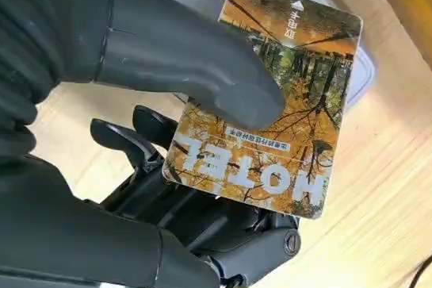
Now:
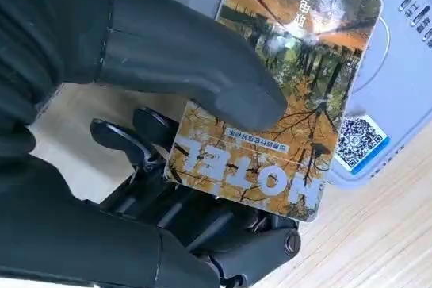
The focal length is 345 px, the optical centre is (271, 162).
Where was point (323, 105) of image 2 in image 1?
moved
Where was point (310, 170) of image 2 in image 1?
moved
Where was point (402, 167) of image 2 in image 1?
hidden
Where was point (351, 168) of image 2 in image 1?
hidden
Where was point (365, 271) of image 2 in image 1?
[304, 246]
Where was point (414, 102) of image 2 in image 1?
hidden
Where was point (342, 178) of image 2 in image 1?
hidden
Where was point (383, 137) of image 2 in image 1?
hidden
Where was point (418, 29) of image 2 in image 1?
hidden
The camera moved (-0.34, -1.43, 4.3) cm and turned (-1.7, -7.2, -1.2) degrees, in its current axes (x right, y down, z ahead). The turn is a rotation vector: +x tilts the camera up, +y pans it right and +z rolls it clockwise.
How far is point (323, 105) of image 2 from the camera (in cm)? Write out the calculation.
Same point in image 1: it moved, so can't triangulate
Depth by eye ≈ 12.3 cm
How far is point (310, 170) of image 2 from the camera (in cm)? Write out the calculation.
Same point in image 1: it moved, so can't triangulate
Depth by eye ≈ 12.4 cm
